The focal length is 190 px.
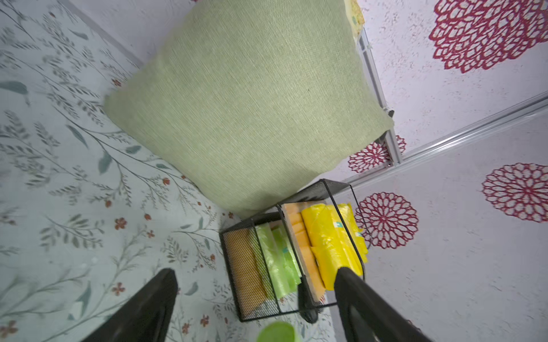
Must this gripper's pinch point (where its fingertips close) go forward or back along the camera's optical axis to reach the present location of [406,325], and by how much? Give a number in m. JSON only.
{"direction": "back", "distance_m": 0.035}

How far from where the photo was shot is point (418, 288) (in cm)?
59.6

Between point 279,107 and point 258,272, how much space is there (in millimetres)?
273

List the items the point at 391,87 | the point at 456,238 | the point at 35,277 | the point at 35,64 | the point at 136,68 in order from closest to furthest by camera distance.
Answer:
the point at 35,277
the point at 35,64
the point at 136,68
the point at 391,87
the point at 456,238

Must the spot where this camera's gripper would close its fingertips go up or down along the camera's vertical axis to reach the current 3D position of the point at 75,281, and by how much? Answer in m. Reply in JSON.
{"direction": "down", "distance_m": 0.067}

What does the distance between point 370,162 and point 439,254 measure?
35.2 cm

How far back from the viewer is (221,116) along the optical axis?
0.276 m

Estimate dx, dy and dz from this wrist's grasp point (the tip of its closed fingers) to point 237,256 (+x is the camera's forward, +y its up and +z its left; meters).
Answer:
(0.281, -0.110, 0.045)

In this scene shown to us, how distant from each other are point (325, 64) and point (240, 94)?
0.122 m

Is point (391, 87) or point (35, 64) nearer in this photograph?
point (35, 64)

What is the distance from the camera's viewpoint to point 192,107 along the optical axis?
273mm

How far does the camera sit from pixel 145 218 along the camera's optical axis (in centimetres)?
30.1

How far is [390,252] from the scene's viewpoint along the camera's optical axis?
679mm

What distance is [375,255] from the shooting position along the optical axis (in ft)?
2.300

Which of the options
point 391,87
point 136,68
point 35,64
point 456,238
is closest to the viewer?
point 35,64

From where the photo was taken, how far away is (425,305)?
0.570 m

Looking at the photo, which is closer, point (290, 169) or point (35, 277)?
point (35, 277)

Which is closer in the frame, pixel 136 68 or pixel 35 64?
pixel 35 64

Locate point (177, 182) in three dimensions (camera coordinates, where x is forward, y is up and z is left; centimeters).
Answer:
(37.7, -2.4, 16.2)

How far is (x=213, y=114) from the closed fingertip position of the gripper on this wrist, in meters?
0.229

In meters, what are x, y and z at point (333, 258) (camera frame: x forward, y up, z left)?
(0.320, -0.140, -0.122)

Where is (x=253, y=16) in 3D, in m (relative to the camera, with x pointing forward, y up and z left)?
(0.218, 0.164, 0.007)

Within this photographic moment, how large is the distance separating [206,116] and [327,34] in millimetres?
190

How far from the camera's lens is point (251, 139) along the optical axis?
0.984 feet

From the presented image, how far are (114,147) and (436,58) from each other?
0.749 meters

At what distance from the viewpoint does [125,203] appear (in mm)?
286

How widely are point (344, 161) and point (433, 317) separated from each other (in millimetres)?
508
